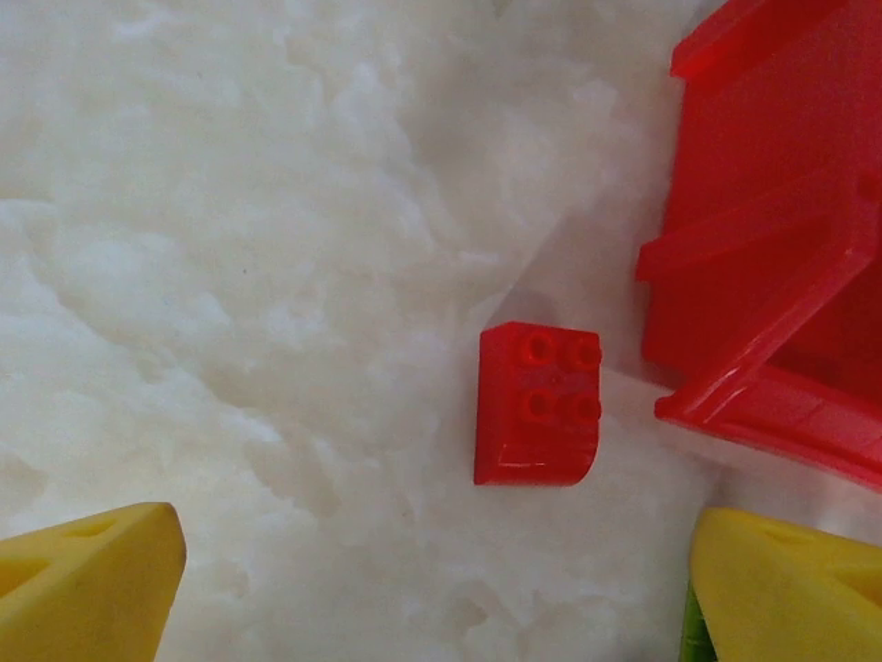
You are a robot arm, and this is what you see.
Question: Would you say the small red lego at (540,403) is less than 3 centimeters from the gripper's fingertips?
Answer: no

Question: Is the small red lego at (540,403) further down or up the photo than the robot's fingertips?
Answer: up

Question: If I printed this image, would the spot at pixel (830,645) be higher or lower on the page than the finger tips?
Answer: lower

